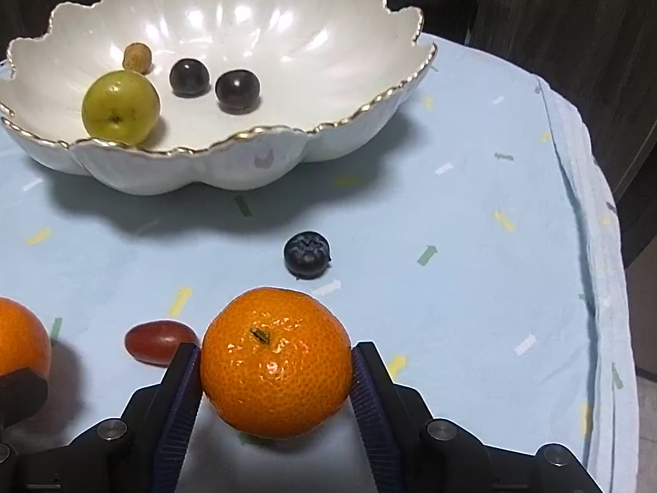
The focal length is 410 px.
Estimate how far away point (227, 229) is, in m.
0.203
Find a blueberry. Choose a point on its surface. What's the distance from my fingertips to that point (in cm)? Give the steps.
Where the fingertips would meet: pixel (279, 354), depth ≈ 12.9 cm
Blueberry: pixel (306, 255), depth ≈ 17.9 cm
Ahead = object depth - fingertip depth = 17.9 - 12.9 = 5.0 cm
Right of the fingertips ≈ 1.2 cm
Down from the fingertips ≈ -3.1 cm
Total distance = sqrt(ahead^2 + right^2 + down^2) = sqrt(5.0^2 + 1.2^2 + (-3.1)^2) = 6.0 cm
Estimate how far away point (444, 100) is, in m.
0.277
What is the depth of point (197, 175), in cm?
17.0
